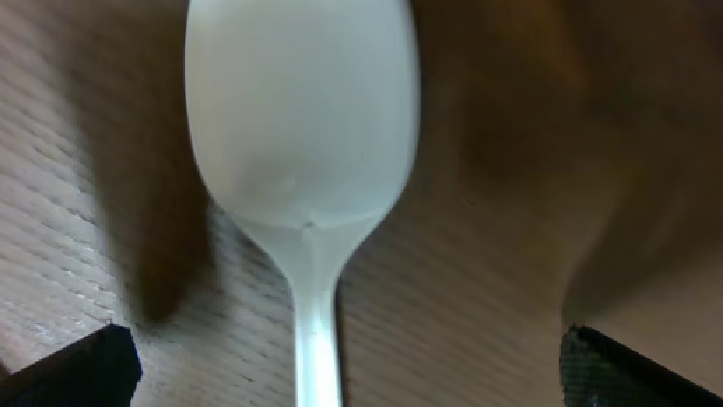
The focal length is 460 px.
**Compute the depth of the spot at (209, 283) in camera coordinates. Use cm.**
The depth is 9.2 cm.

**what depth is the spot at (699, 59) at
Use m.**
0.076 m or so.

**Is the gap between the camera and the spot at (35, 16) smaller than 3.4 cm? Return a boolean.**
false

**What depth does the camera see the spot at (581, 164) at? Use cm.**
Roughly 8.4 cm from the viewpoint.

